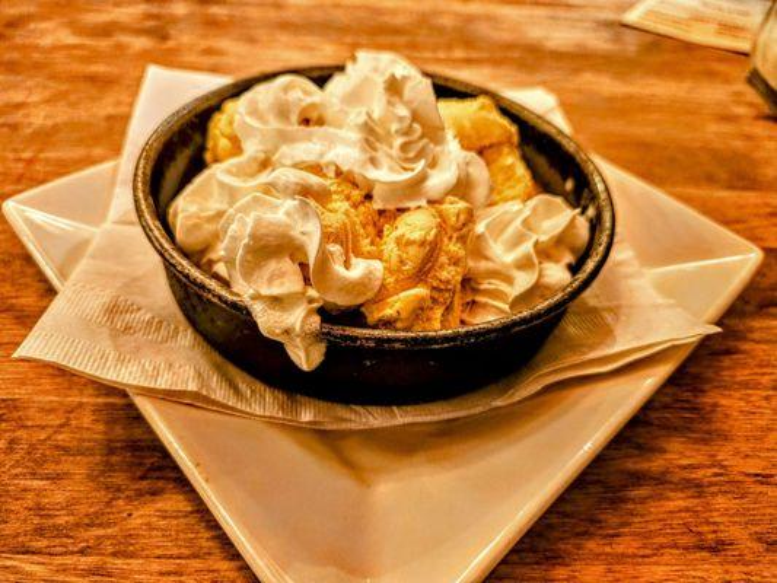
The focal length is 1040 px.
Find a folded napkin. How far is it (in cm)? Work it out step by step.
Pixel: (190, 370)
Edges: (56, 300), (715, 330)
Span in pixels = sqrt((715 - 56)**2 + (330 - 300)**2) = 660 px
Real span ~ 21.6 cm
Depth = focal length * real span / span in pixels = 1040 * 21.6 / 660 = 34.0 cm
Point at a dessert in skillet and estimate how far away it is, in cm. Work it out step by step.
Pixel: (372, 206)
Edges: (185, 188), (588, 232)
Span in pixels = sqrt((588 - 185)**2 + (232 - 188)**2) = 405 px
Real span ~ 13.3 cm
Depth = focal length * real span / span in pixels = 1040 * 13.3 / 405 = 34.2 cm
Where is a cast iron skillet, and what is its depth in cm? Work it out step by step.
Pixel: (349, 343)
Edges: (156, 251), (580, 290)
Span in pixels = sqrt((580 - 156)**2 + (290 - 251)**2) = 426 px
Real span ~ 13.0 cm
Depth = focal length * real span / span in pixels = 1040 * 13.0 / 426 = 31.7 cm
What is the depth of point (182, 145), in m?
0.368
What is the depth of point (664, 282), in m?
0.390
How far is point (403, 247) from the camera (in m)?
0.315
